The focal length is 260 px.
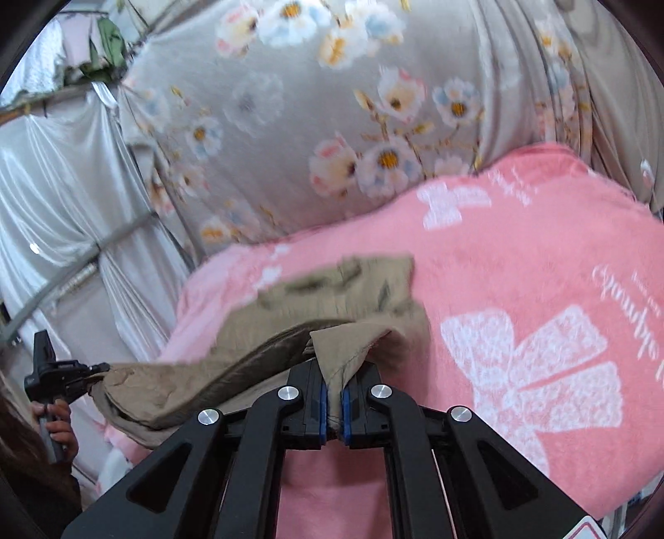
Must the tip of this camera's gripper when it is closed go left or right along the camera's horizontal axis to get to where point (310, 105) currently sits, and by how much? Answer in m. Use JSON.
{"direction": "left", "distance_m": 0.071}

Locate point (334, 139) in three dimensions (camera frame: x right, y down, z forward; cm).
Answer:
(0.1, -42.6, 71.3)

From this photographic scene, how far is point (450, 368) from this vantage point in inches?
11.64

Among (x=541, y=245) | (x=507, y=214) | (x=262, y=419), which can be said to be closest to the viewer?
(x=262, y=419)

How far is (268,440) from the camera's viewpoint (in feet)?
0.189

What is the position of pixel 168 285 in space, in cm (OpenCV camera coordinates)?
(-67.9, 3.3, 89.9)

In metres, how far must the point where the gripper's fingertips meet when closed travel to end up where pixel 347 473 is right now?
0.193

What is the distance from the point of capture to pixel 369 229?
0.760 metres

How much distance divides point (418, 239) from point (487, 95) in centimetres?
56.1

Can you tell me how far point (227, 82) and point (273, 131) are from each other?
0.248 meters

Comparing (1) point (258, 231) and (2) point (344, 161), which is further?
(1) point (258, 231)

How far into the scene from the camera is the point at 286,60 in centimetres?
54.6

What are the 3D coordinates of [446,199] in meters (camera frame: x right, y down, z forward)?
(0.341, -0.237, 0.702)

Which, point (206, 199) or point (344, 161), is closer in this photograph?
point (344, 161)

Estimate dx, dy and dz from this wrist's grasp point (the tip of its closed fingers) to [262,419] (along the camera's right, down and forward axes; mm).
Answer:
(-22, 5, -64)

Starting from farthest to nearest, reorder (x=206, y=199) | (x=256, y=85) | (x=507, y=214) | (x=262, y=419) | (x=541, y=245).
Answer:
1. (x=206, y=199)
2. (x=256, y=85)
3. (x=507, y=214)
4. (x=541, y=245)
5. (x=262, y=419)

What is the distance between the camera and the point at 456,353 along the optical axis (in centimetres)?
30.9

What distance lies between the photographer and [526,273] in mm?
346

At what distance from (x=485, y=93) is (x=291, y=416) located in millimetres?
929

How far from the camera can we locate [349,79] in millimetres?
590

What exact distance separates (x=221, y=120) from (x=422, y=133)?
0.666 meters

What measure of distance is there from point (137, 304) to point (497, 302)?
1.040 m

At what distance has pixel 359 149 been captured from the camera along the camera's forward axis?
73.6cm

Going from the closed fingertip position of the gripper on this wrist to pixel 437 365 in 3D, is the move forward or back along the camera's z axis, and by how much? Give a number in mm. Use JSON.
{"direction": "forward", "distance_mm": 180}

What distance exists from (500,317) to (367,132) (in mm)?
655

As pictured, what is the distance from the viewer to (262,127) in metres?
0.696

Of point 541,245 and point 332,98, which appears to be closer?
point 541,245
